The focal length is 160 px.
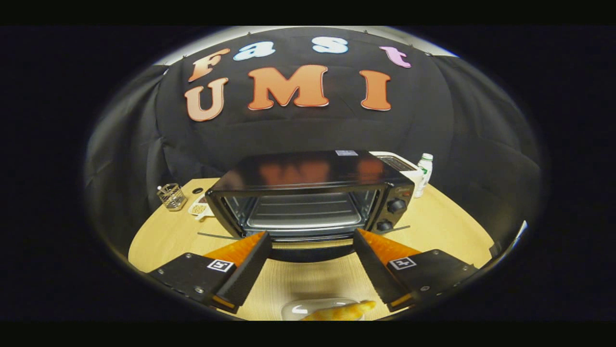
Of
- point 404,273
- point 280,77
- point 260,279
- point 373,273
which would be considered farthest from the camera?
point 280,77

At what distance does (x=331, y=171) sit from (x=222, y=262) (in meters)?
0.254

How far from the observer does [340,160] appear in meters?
0.364

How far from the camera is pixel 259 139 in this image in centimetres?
80.1

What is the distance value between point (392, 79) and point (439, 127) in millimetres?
466

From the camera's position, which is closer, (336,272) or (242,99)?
(336,272)

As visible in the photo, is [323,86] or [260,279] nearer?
[260,279]

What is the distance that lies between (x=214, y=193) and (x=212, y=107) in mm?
801

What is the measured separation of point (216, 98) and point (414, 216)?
1.123 m

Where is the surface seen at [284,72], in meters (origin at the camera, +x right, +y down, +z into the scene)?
(-0.143, -0.628, 0.609)

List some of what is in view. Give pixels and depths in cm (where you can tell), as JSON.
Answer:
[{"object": "white appliance", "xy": [397, 162], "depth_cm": 47.2}, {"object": "clear dish", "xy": [298, 308]}, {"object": "white bottle", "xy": [427, 169], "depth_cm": 43.6}, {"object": "pale wooden table", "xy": [447, 226]}, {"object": "small wire basket", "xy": [172, 196]}, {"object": "food", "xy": [344, 311]}]

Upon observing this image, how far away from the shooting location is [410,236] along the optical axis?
1.055ft

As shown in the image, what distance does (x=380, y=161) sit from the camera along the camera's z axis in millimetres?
357

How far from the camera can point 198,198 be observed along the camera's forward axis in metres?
0.532

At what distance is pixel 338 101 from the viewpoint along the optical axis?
69.8 cm

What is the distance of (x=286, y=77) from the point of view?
0.626 meters

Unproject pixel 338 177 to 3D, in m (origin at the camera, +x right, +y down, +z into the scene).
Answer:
(0.045, -0.005, 0.271)

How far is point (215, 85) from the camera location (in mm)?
614
